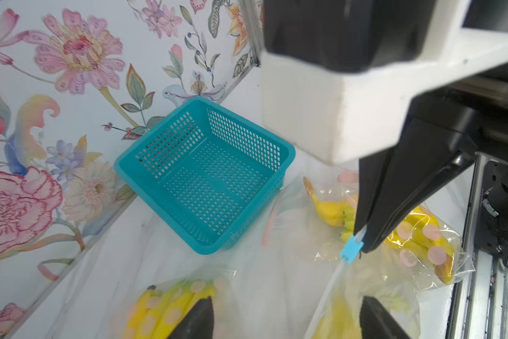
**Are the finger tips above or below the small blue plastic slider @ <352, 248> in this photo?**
The finger tips appear below the small blue plastic slider @ <352, 248> in the photo.

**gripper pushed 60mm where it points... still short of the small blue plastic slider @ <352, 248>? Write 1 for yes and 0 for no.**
0

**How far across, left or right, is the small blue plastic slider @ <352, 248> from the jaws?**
About 1.4in right.

